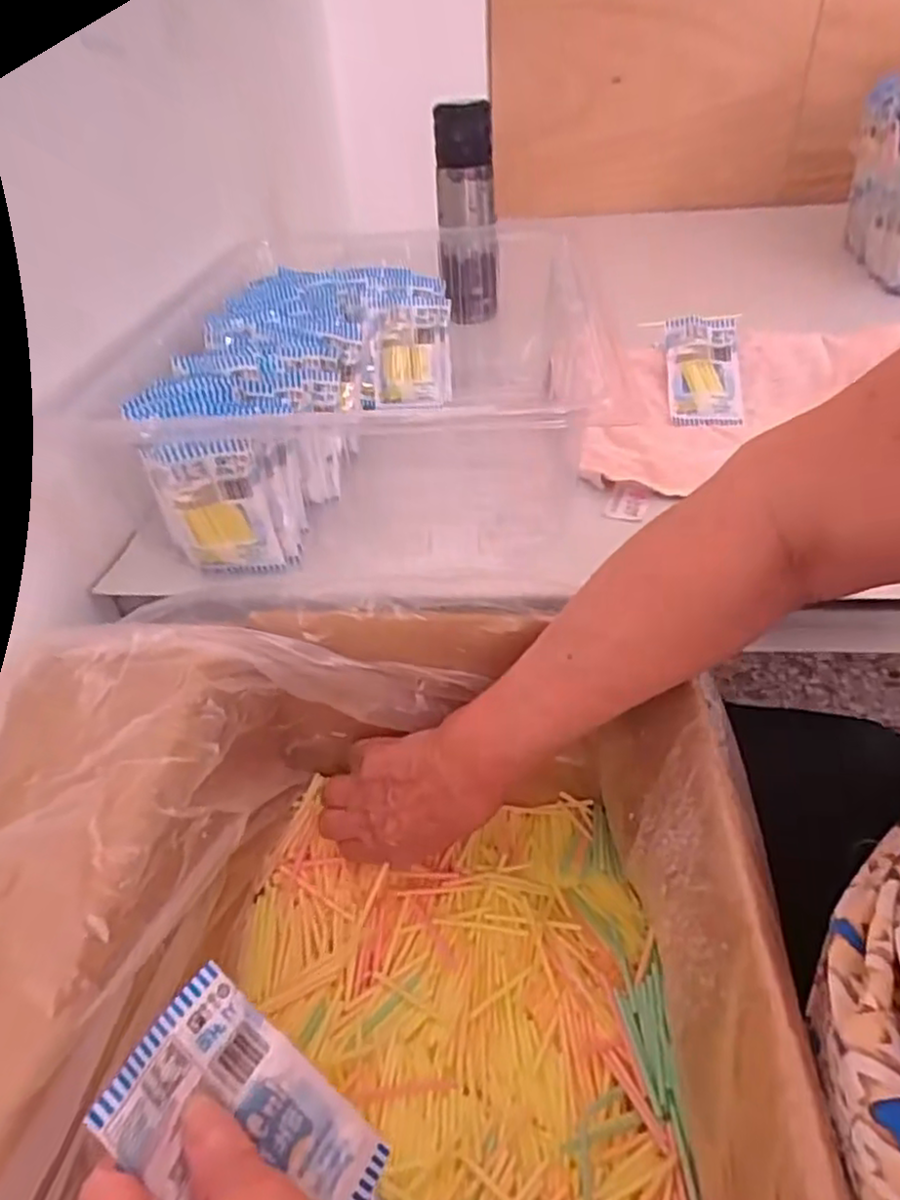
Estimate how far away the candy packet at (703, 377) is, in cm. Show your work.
Edges: (703, 317), (703, 425)
True size ≈ 9.8 cm
Apparent size = 425 − 317 = 108 px
Focal length ≈ 690 px
Distance = focal length × true size / apparent size = 690 × 9.8 / 108 = 62.6 cm
